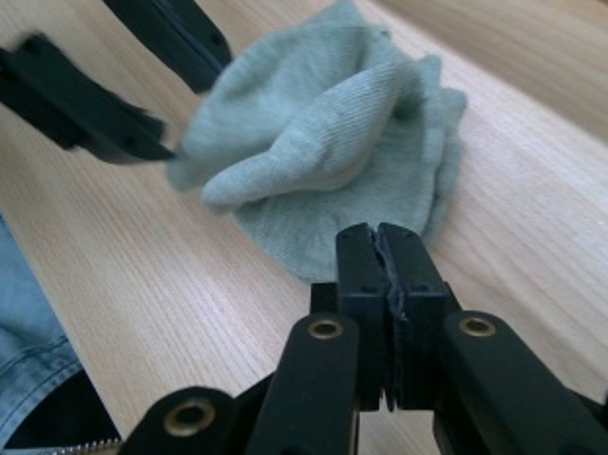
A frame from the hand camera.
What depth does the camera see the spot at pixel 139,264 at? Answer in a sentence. The spot at pixel 139,264 lies at roughly 0.165 meters from the camera.
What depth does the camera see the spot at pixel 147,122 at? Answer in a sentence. The spot at pixel 147,122 lies at roughly 0.114 meters from the camera.
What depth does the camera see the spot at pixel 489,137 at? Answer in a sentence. The spot at pixel 489,137 lies at roughly 0.135 meters from the camera.
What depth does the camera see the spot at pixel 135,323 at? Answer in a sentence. The spot at pixel 135,323 lies at roughly 0.157 meters from the camera.
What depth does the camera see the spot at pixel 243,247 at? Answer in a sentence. The spot at pixel 243,247 lies at roughly 0.153 meters from the camera.
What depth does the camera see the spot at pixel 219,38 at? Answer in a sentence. The spot at pixel 219,38 lies at roughly 0.123 meters from the camera.
